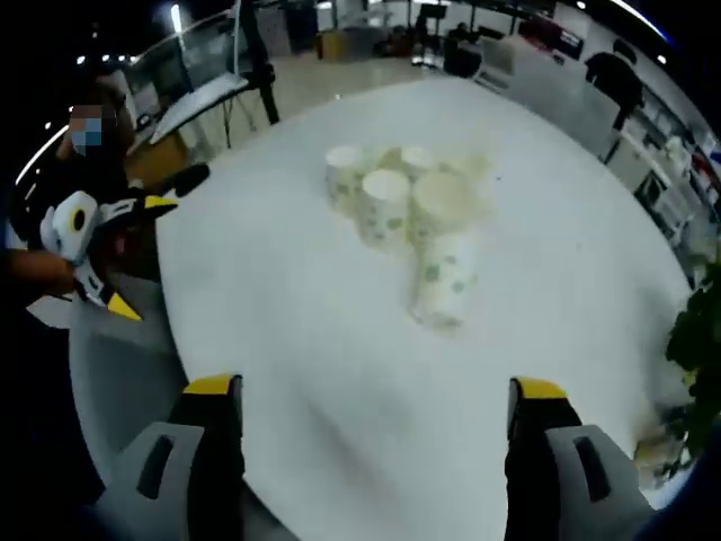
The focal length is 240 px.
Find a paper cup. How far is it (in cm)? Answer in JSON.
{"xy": [384, 196], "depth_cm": 23.7}
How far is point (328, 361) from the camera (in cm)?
24.0
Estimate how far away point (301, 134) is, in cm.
45.4
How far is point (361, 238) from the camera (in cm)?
30.9
